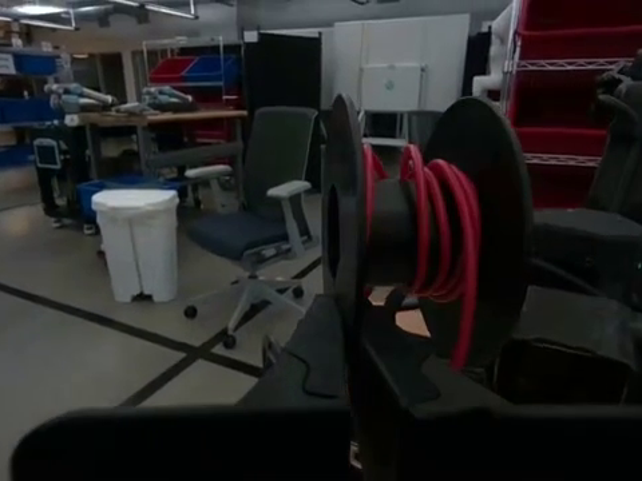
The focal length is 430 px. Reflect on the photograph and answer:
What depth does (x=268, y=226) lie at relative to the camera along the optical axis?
2.142 meters

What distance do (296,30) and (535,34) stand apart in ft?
14.085

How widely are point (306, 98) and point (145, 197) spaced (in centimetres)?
286.6

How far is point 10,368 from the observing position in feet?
6.084

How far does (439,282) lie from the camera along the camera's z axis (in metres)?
0.112

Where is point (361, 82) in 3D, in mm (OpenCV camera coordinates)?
(448, -1751, 4805)

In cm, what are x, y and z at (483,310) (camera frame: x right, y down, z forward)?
(4.0, 1.7, 10.8)

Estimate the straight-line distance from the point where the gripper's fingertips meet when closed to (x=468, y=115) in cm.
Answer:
6.5

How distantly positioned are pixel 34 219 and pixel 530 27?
4.235m

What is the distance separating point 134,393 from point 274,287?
0.947 m

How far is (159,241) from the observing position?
7.817ft

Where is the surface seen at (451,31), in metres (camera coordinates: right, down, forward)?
(1.260, -2.024, 4.211)

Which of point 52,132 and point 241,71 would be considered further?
point 241,71

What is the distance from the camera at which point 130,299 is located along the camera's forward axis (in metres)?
2.486

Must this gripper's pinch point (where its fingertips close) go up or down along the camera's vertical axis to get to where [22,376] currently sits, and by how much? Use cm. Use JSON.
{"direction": "down", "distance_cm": 56.4}

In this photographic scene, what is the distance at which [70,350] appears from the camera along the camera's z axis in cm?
198.4

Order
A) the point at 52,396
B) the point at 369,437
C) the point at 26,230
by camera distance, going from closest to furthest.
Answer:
the point at 369,437 → the point at 52,396 → the point at 26,230

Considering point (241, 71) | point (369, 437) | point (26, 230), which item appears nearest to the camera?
point (369, 437)

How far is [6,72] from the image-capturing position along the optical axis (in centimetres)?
480.7

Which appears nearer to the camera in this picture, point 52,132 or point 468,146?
point 468,146

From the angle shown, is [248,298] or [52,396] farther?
[248,298]

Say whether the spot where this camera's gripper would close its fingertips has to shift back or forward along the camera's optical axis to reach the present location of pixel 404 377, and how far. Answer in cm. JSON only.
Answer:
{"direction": "back", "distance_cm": 4.3}

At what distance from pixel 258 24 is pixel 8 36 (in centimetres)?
308.8

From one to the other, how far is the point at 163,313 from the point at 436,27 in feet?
12.280

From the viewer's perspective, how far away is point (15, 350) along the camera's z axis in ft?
6.485

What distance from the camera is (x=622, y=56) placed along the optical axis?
1421mm

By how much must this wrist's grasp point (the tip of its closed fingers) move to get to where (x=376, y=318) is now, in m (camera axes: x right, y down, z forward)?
(0.004, -0.004, -0.018)
